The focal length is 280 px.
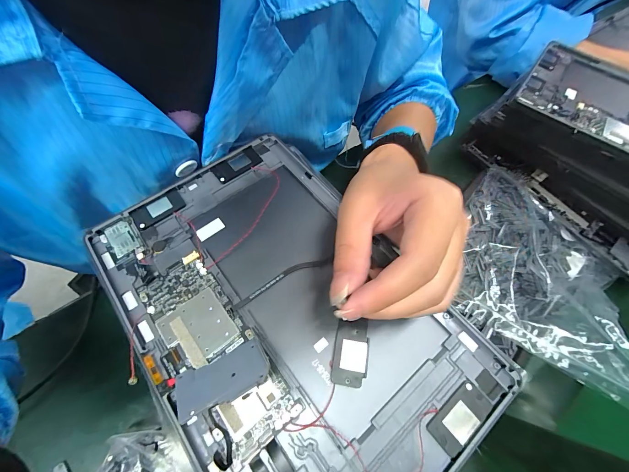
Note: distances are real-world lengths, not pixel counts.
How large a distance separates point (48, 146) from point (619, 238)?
1.781 ft

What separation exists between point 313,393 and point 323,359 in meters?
0.019

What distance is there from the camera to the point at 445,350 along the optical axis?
0.169m

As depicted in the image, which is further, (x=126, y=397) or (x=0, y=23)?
(x=126, y=397)

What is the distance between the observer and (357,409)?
15.4cm

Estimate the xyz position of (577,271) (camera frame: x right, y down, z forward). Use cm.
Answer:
(30.2, 4.0, 31.6)

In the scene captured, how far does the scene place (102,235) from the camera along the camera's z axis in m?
0.201

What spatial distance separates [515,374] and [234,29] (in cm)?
25.9

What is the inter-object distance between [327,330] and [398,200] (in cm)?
9.1

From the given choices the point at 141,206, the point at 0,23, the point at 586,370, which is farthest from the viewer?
the point at 586,370

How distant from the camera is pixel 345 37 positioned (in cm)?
22.6

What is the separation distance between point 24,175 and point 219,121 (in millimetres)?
126

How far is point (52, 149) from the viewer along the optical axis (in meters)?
0.171

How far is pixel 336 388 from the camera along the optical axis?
159 millimetres

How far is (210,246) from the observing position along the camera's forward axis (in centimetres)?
20.0

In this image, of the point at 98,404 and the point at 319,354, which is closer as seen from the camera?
the point at 319,354

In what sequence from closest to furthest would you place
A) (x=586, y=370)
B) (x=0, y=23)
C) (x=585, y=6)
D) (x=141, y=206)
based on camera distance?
1. (x=0, y=23)
2. (x=141, y=206)
3. (x=586, y=370)
4. (x=585, y=6)

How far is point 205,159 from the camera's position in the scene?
0.234m

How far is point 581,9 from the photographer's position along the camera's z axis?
0.491 m

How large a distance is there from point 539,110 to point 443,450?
0.319 meters

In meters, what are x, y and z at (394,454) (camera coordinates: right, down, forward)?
(0.042, 0.114, 0.144)

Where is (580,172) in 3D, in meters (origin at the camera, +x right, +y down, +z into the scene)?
(0.282, -0.067, 0.292)
